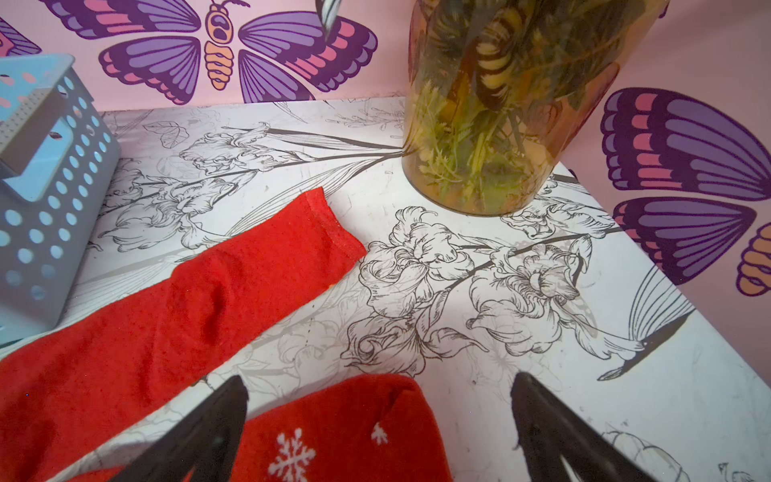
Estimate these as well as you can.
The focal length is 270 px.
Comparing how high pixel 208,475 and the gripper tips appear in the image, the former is lower.
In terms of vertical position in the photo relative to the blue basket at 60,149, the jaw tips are further down.
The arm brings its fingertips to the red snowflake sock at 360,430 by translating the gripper 0.011 metres left, 0.061 metres down and 0.023 metres forward.
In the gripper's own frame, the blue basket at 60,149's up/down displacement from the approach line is 0.053 metres up.
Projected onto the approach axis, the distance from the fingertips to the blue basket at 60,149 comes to 0.136 metres.
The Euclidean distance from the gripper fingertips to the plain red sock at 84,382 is 0.176 metres.
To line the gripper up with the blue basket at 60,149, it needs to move 0.231 metres left.
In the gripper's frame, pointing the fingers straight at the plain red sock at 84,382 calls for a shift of 0.165 metres left and 0.048 metres down.
